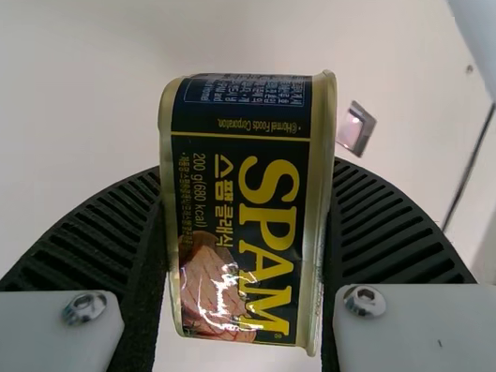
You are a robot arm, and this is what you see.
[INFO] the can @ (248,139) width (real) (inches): 1.8
